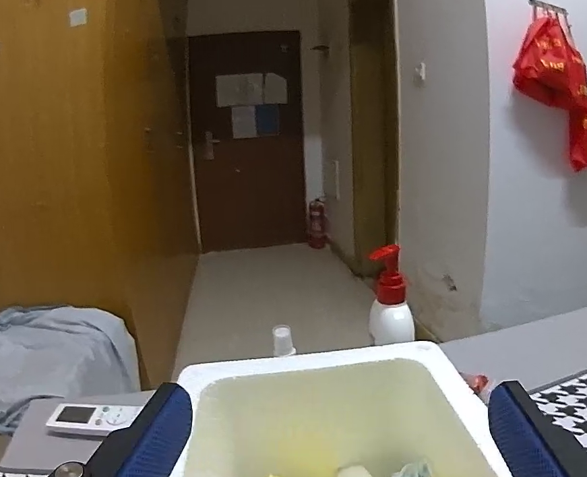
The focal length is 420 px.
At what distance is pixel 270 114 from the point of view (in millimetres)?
3702

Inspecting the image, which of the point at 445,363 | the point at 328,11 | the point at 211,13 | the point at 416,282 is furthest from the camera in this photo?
the point at 211,13

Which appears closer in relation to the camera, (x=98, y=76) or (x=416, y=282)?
(x=98, y=76)

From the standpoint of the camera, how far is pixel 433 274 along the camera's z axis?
1819mm

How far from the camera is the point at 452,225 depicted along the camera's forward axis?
5.276 ft

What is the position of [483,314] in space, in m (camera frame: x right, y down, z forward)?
(0.717, 0.282, 1.437)

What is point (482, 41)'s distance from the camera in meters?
1.229

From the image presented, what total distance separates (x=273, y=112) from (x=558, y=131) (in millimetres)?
2771

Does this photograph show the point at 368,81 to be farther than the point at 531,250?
Yes

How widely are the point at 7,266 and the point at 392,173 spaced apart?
1.992m

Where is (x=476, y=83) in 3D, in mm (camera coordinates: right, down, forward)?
(641, -573, 1318)

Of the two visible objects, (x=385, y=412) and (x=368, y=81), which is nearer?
(x=385, y=412)

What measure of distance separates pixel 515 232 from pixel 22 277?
180.2 centimetres

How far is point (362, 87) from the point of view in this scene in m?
2.667

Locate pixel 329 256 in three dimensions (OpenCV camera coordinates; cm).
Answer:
(31.2, 15.3, 355.5)

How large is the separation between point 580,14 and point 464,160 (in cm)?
84.8

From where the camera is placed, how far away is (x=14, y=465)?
0.344 meters

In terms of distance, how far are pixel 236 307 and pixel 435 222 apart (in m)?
1.428

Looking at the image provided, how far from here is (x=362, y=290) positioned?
2782 millimetres

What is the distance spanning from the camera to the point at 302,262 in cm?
346.4

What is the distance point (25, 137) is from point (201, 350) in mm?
1410

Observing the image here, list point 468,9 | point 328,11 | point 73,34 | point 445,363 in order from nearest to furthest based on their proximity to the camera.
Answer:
point 445,363 → point 73,34 → point 468,9 → point 328,11

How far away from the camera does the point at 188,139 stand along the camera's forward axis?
360.4 centimetres
